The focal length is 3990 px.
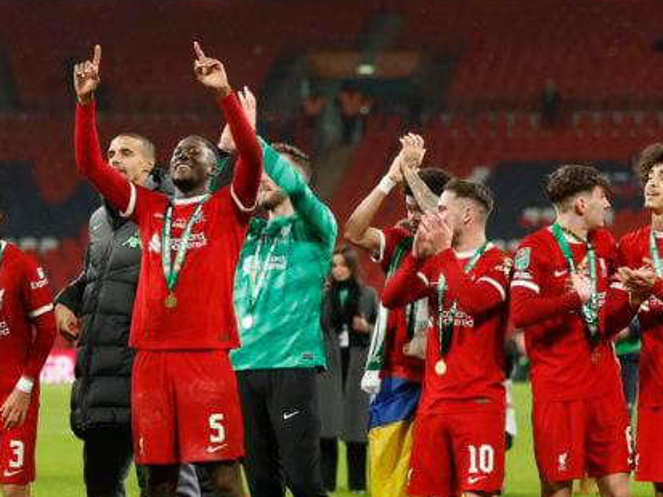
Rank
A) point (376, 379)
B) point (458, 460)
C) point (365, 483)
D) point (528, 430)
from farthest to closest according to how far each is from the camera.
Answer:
point (528, 430)
point (365, 483)
point (376, 379)
point (458, 460)

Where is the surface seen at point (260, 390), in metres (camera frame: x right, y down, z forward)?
(-0.33, 0.66, 18.42)

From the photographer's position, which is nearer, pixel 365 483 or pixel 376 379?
pixel 376 379

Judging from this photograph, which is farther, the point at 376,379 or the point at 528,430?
the point at 528,430

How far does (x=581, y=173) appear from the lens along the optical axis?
17.8 m

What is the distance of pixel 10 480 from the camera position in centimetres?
1919

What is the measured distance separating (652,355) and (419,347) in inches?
69.5

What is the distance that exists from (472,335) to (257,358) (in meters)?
1.21

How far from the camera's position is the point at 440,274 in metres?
17.8

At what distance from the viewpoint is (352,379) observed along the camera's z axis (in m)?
35.0

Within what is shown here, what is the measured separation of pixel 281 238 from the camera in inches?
747

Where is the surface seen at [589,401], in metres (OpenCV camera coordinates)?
(1.14, 0.67, 17.58)

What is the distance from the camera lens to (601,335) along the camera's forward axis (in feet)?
57.9

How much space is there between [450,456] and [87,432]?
3.04m

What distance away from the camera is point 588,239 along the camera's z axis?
17.9 meters

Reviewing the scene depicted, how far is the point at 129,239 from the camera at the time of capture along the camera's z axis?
20196mm

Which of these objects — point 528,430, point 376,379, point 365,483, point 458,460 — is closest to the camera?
point 458,460

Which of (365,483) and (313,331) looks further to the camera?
(365,483)

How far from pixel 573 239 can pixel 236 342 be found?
1.60 meters

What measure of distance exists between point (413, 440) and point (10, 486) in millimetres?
2163

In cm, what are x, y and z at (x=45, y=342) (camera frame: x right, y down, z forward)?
(-136, 45, 1891)

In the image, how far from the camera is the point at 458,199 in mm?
18054

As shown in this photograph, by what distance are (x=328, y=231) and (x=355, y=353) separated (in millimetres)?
16575
